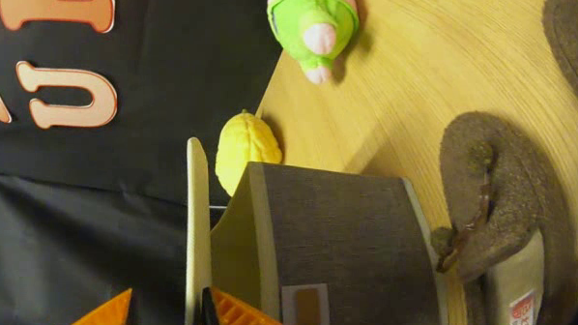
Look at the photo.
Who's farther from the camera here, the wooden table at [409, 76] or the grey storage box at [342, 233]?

The wooden table

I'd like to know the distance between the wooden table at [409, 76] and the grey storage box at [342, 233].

0.206 meters

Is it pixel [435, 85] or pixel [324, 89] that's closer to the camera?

Pixel [435, 85]

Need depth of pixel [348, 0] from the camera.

0.341 meters

